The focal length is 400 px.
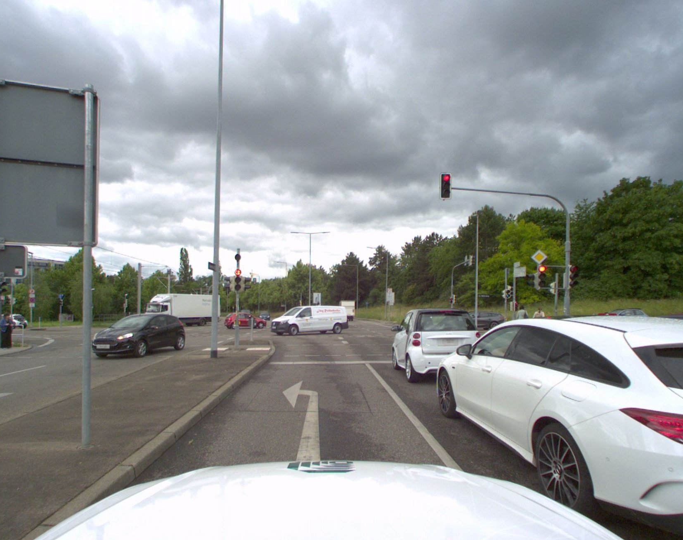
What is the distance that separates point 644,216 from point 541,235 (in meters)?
11.2

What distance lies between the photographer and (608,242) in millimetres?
54728

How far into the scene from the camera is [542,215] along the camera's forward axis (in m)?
68.2

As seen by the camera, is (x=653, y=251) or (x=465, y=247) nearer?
(x=653, y=251)

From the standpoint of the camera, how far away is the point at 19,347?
1671 cm

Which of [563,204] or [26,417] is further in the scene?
[563,204]

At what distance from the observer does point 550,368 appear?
3352mm

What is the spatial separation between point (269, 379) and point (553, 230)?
68.8 m

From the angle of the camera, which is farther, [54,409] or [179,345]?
[179,345]

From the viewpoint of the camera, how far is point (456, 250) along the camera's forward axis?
6810cm

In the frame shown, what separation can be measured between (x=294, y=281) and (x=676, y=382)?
6745 cm

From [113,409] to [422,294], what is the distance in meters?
77.4

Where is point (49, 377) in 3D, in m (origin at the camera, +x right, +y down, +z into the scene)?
(-6.97, 2.52, 8.89)

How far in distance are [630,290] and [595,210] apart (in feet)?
56.0

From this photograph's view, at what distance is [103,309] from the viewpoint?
6023 centimetres

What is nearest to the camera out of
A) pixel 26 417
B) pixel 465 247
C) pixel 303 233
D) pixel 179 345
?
pixel 26 417

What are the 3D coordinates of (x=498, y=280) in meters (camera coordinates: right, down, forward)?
(20.75, 1.64, 55.43)

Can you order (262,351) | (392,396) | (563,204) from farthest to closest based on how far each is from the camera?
1. (563,204)
2. (262,351)
3. (392,396)

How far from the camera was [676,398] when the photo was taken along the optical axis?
2.36 meters

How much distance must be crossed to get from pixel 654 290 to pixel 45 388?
204ft

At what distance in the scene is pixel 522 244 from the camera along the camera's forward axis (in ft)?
190

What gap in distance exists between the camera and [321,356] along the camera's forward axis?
1273 centimetres

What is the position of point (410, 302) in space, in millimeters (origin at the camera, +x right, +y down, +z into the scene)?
(13178, 6610, 79415)
